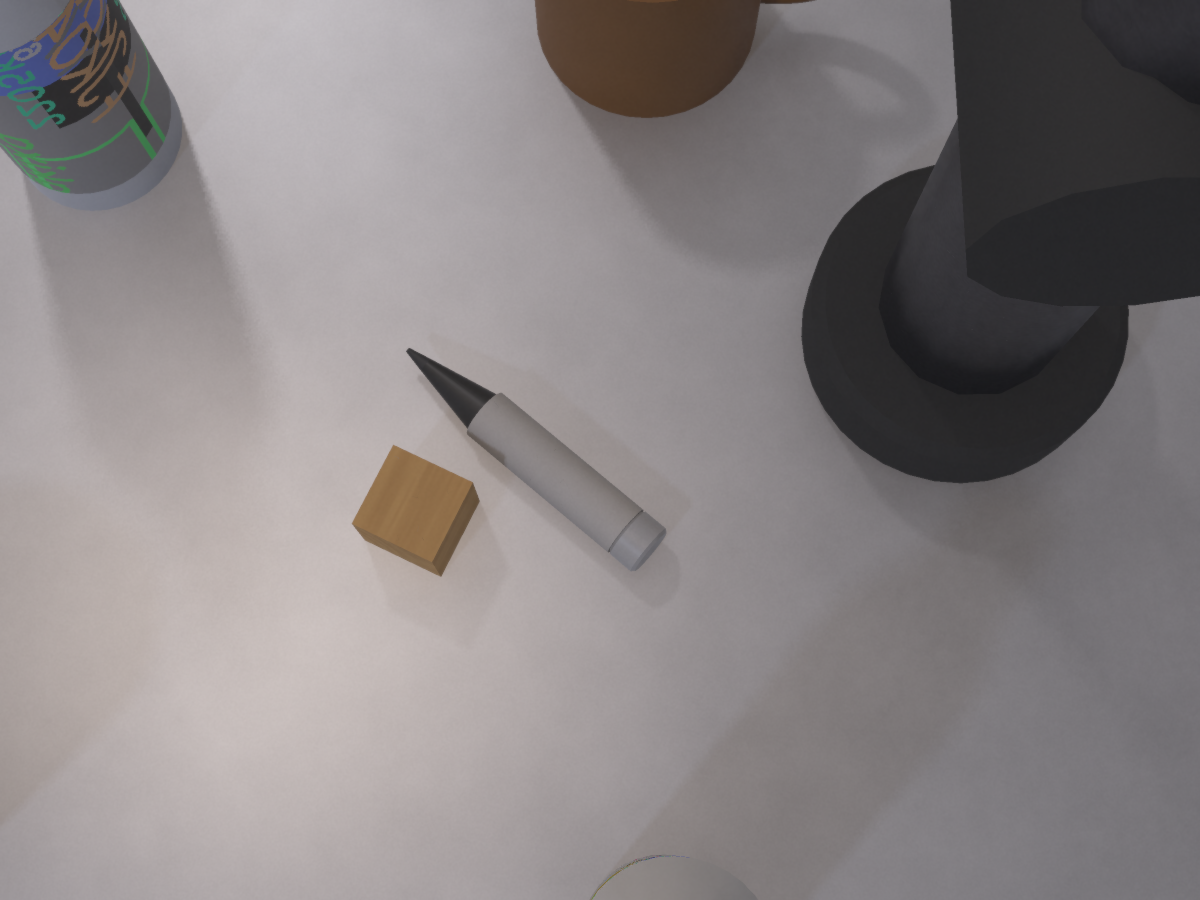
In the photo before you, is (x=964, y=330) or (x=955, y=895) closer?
(x=964, y=330)

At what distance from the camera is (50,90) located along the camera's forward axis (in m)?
0.476

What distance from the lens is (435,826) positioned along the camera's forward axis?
0.507 metres

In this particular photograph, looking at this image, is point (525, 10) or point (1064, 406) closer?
point (1064, 406)

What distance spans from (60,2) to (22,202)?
126 millimetres

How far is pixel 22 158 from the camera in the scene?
520 millimetres

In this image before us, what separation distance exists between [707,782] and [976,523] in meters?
0.123

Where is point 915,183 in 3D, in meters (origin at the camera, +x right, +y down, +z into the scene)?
(0.102, -0.086, 0.521)

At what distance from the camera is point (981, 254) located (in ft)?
1.146

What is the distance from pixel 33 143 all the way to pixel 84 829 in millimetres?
216

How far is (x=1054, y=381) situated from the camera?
50.4cm

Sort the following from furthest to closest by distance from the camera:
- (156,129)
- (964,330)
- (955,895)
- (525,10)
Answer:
(525,10) → (156,129) → (955,895) → (964,330)

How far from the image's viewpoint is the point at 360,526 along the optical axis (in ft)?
1.645

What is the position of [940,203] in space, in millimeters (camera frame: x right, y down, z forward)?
(89, -64, 419)

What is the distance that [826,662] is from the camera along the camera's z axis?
51.9cm

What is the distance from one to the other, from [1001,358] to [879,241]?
0.226 ft

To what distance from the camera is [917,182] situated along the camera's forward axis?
0.521 m
